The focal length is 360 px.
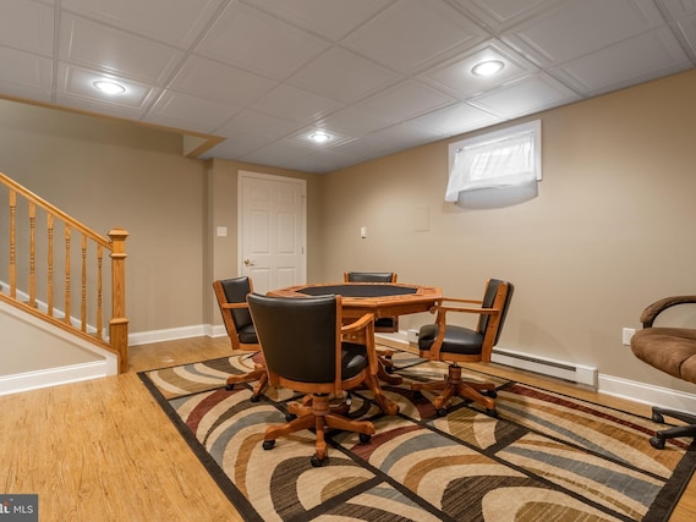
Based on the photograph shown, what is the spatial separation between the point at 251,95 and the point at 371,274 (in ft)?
6.55

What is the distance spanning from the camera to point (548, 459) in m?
1.85

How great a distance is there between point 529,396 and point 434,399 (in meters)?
0.74

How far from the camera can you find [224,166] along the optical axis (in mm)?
4619

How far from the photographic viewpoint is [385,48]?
2133 millimetres

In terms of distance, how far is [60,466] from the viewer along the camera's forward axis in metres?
1.77

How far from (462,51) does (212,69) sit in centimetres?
158

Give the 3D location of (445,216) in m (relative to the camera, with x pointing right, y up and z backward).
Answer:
(1.04, 0.47, -3.86)

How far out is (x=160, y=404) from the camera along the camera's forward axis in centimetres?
252

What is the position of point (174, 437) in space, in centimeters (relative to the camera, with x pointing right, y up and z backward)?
(-100, -102, -207)

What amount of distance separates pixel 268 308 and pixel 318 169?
381 cm

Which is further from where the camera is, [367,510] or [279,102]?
[279,102]

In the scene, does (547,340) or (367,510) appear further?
(547,340)

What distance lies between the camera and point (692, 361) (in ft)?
5.74

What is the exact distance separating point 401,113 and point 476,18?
128cm

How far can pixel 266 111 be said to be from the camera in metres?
3.08

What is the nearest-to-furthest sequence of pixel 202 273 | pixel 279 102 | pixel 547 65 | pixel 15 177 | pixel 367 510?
pixel 367 510, pixel 547 65, pixel 279 102, pixel 15 177, pixel 202 273

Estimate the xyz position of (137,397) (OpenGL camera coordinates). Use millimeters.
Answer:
(-1545, -1005, -2633)

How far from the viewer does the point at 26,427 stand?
2166 mm

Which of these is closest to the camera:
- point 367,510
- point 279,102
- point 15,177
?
point 367,510

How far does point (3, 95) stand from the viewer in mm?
2726

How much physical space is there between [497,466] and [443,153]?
3.00m

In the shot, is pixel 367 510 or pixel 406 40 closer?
pixel 367 510
